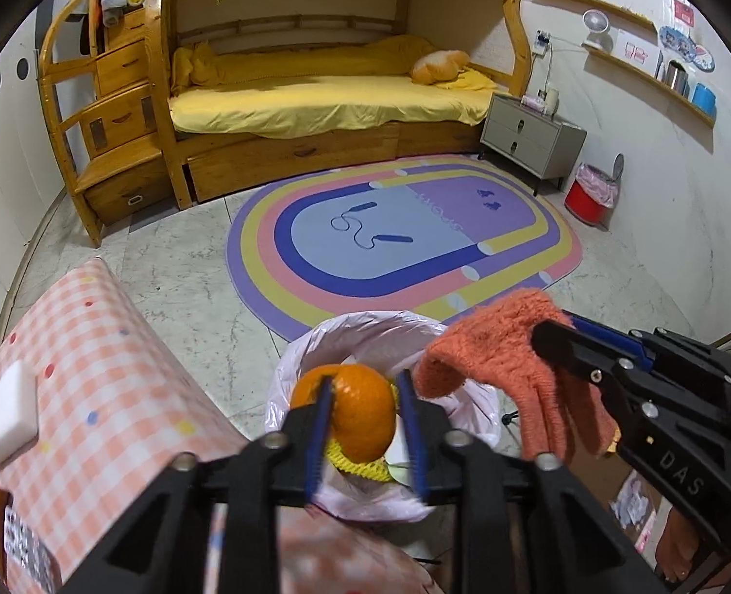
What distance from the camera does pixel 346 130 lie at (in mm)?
1113

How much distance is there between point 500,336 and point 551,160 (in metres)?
1.519

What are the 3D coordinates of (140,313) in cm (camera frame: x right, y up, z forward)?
(-28.4, -1.7, 29.9)

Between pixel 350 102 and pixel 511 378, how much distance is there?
1.220 m

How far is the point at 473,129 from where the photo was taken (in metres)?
1.395

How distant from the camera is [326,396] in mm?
99

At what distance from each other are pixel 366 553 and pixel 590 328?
20.6cm

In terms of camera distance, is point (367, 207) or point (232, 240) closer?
point (232, 240)

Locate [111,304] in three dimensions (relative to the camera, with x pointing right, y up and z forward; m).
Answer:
(-0.273, -0.003, 0.236)

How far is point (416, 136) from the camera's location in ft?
4.219

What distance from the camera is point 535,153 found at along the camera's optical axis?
1.194m

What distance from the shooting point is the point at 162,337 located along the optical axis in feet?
2.104

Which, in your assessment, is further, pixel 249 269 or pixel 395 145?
pixel 395 145

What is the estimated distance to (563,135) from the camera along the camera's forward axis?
1063 mm

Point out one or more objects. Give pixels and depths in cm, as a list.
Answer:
- grey nightstand (532, 134): 115.7 cm
- pale marble floor (181, 265): 80.5 cm
- wooden bunk bed (317, 105): 95.9 cm
- striped oval rug (405, 237): 95.1 cm
- lined bin (366, 338): 41.9 cm

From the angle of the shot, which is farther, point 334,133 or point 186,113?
point 334,133

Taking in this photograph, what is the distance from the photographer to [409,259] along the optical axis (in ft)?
2.902

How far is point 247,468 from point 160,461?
0.449 feet
